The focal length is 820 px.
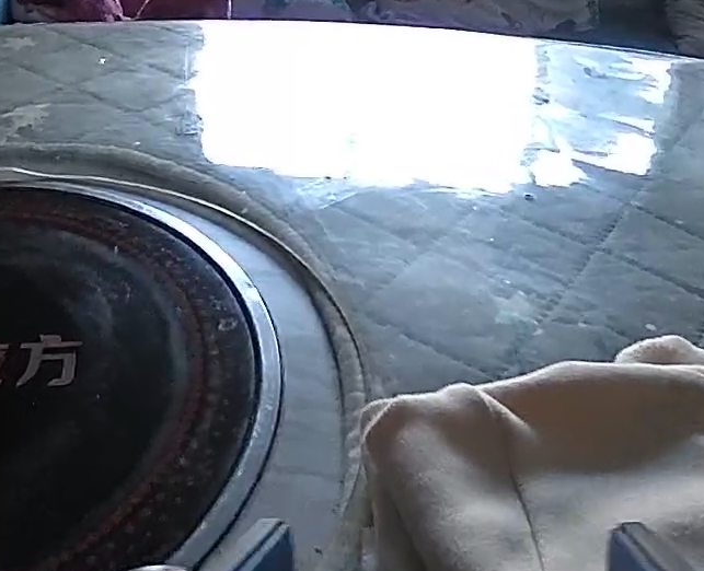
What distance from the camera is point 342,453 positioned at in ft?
0.761

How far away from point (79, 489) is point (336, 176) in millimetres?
197

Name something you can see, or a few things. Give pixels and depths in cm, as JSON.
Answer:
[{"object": "cream garment", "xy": [678, 502], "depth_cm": 19.0}, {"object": "quilted table cover", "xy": [557, 229], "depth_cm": 34.6}]

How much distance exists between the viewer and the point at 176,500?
8.31 inches

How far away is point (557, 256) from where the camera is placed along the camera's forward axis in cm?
32.7

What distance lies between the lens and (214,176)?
350 mm

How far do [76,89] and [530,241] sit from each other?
25.5 cm

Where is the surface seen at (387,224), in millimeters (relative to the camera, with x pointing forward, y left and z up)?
(332, -14, 25)

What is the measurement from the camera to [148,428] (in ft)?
0.761

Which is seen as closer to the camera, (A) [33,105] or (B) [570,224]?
(B) [570,224]

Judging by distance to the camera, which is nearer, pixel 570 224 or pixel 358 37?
pixel 570 224

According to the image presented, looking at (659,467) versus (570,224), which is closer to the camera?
(659,467)

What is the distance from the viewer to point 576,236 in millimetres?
343

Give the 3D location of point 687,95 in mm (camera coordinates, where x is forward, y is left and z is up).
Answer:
(531, -234, 138)

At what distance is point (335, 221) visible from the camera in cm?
32.9

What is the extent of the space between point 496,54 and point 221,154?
0.819 ft

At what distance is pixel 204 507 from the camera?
210mm

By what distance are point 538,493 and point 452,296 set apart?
11.3 cm
